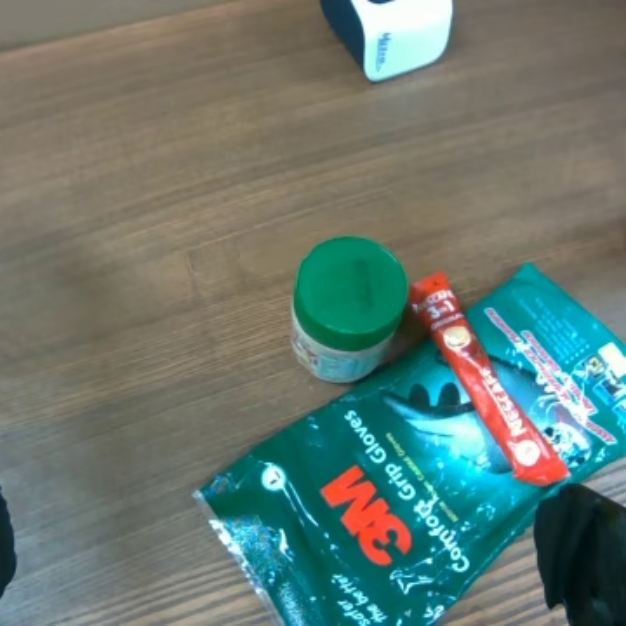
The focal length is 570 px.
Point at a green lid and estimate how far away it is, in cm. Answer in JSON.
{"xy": [353, 287], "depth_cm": 32.7}
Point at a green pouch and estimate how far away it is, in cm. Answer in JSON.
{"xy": [369, 510], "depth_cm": 33.4}
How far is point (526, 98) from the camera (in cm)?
51.2
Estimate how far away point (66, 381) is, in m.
0.39
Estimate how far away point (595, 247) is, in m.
0.44
